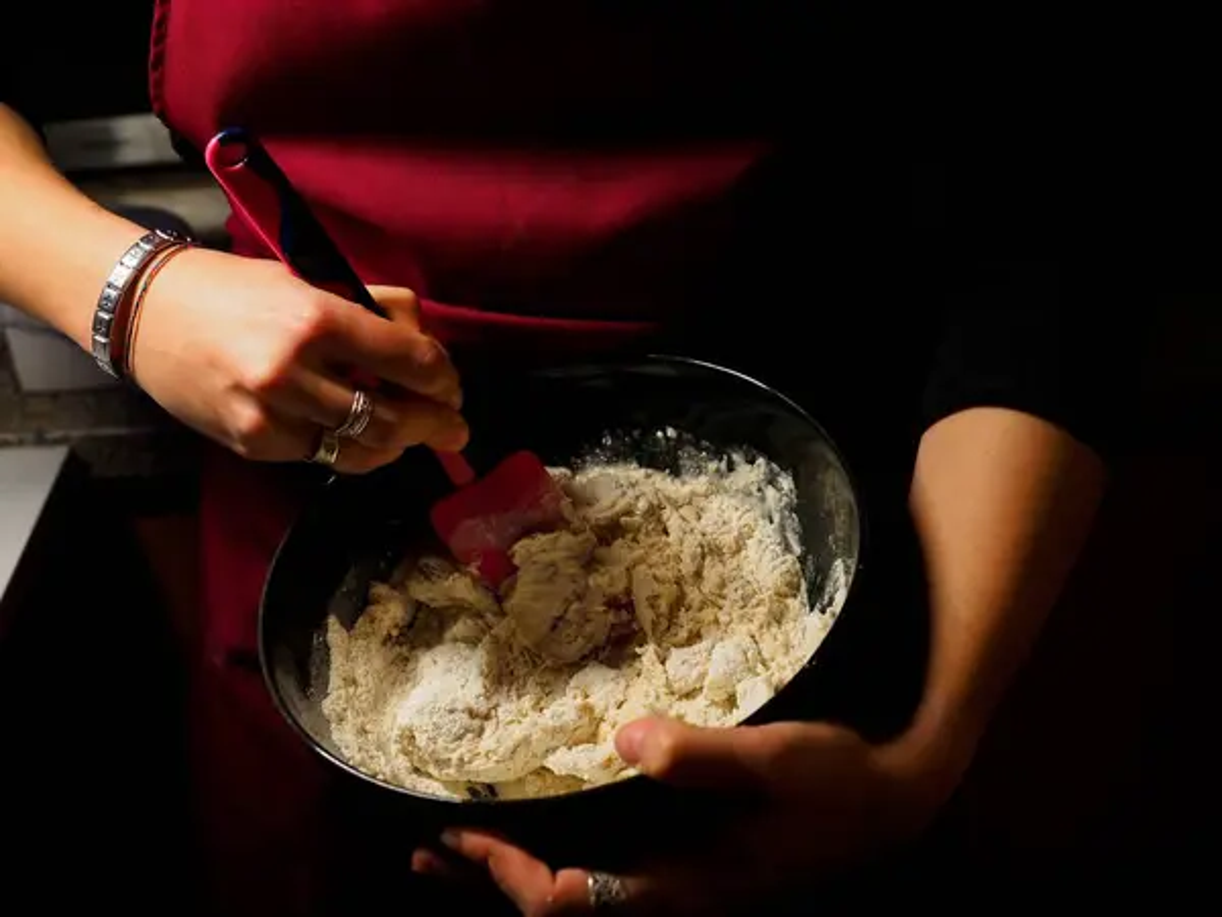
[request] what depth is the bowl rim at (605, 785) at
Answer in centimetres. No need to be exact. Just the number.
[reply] 66
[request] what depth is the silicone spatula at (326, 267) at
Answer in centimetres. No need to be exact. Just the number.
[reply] 71
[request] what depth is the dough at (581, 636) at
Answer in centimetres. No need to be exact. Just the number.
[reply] 75
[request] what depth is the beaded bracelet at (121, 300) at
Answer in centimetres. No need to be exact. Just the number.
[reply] 75
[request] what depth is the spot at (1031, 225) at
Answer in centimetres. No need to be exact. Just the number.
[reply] 78
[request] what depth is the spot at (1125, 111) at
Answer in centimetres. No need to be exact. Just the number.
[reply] 76
